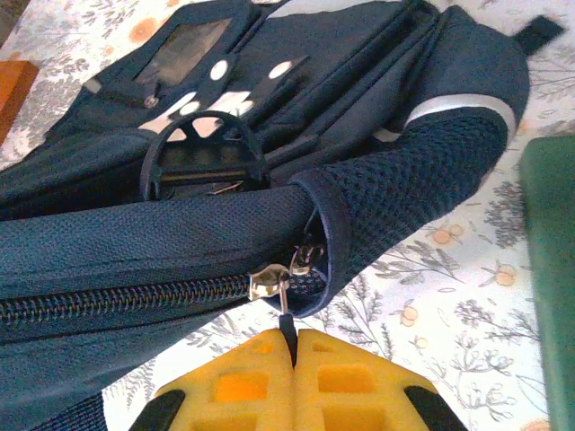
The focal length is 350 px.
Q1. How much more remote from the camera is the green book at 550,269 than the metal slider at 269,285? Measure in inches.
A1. 4.6 in.

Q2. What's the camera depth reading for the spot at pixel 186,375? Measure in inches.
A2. 2.7 in.

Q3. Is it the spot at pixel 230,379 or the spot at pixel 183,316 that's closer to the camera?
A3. The spot at pixel 230,379.

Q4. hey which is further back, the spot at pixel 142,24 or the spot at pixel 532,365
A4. The spot at pixel 142,24.

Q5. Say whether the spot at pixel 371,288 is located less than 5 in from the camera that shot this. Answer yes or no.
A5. No.

